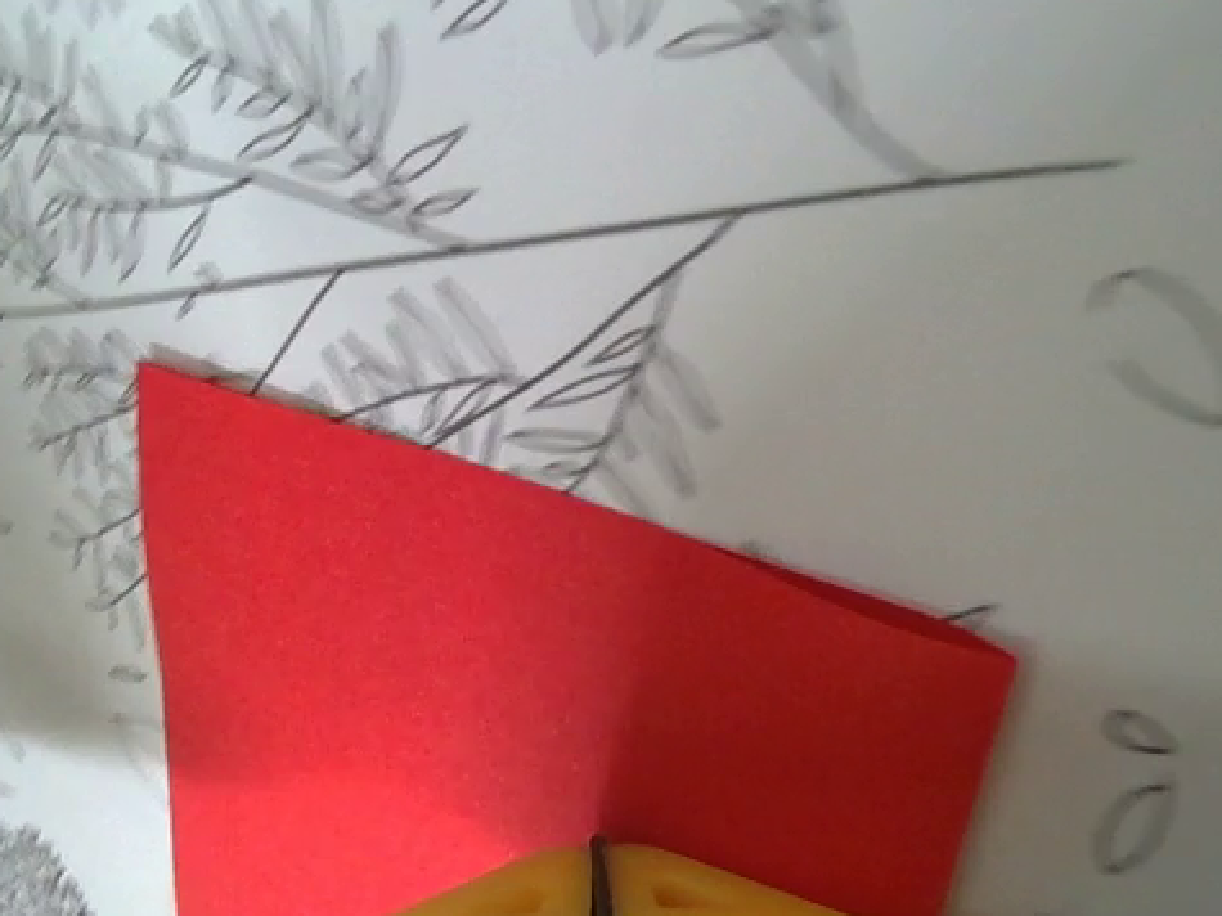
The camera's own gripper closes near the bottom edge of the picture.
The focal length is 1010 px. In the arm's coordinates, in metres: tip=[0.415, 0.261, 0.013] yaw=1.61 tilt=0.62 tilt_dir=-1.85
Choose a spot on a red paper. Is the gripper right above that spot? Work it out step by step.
Red paper: pixel (441, 667)
Going straight down, the gripper lands at: (606, 884)
Gap right in the picture ≈ -0.018 m
Gap up in the picture ≈ 0.018 m
Picture right, in the arm's axes = (cos(yaw), sin(yaw)) = (cos(1.61), sin(1.61)) = (-0.039, 0.999)
Picture up, in the arm's axes = (-sin(yaw), cos(yaw)) = (-0.999, -0.039)
Move = gap right × picture right + gap up × picture up = -0.018 × (-0.039, 0.999) + 0.018 × (-0.999, -0.039) = (-0.017, -0.019) m
Goal = tip + move = (0.415, 0.261) + (-0.017, -0.019) = (0.398, 0.242) m
Distance to move = √((-0.017)² + (-0.019)²) = 0.025 m
Lined up (within 0.02 m)? 0.025 ≥ 0.02, so no
